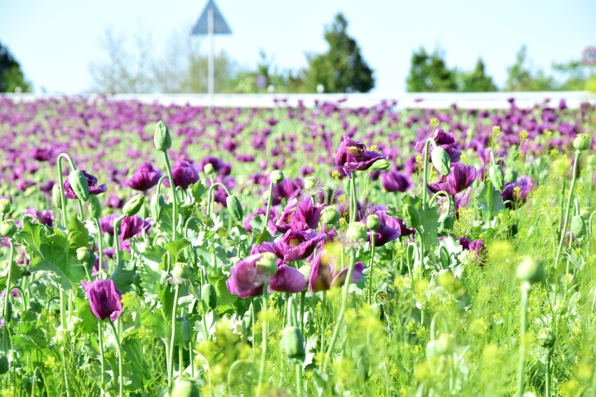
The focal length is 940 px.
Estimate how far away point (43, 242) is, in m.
1.295
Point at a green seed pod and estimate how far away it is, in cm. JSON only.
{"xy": [293, 344], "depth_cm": 99.6}
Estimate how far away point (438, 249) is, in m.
1.388
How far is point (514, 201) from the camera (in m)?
1.589
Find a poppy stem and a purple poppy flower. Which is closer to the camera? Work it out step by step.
Poppy stem: at (567, 210), depth: about 139.8 cm
Purple poppy flower: at (330, 272), depth: about 111.6 cm
Comparison: 111.6 < 139.8
Closer to the camera: purple poppy flower
